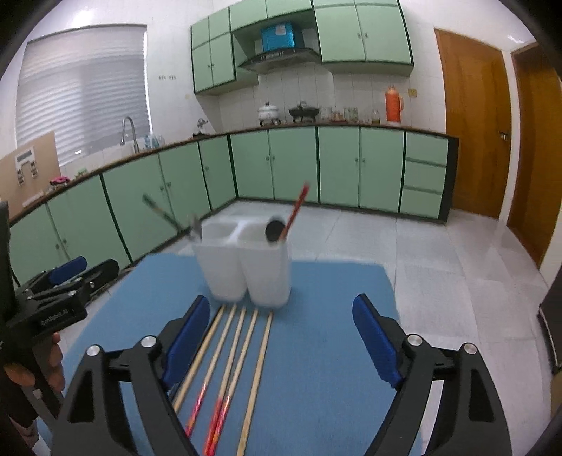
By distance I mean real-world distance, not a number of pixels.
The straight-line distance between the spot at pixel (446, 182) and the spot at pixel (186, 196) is 2.19 m.
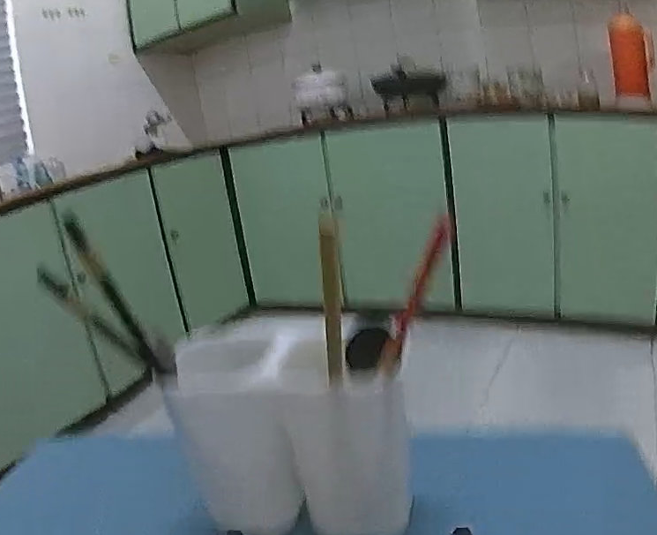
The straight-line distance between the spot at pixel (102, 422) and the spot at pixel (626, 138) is 1.93 m.
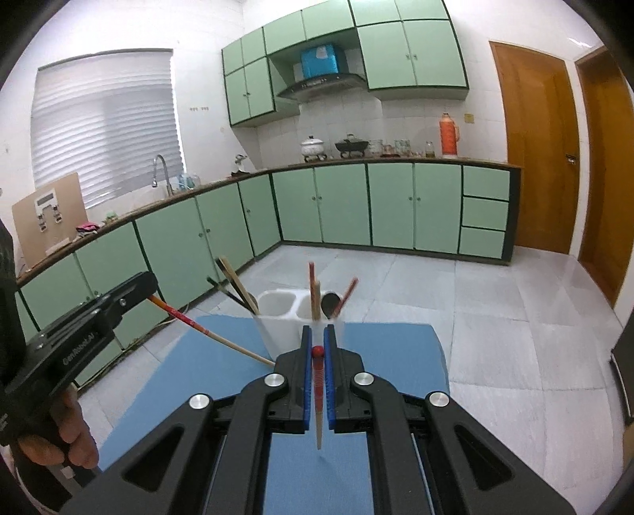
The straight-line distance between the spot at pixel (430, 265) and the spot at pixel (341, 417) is 1.88 m.
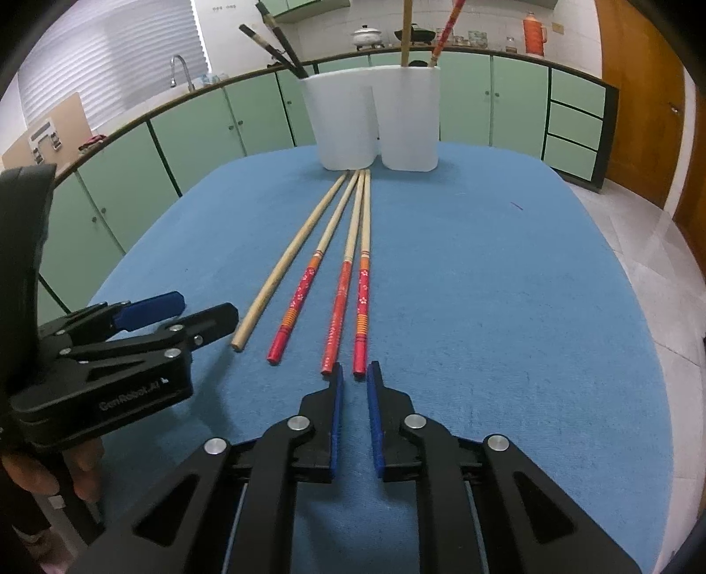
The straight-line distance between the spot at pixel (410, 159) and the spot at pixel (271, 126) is 1.70 m.
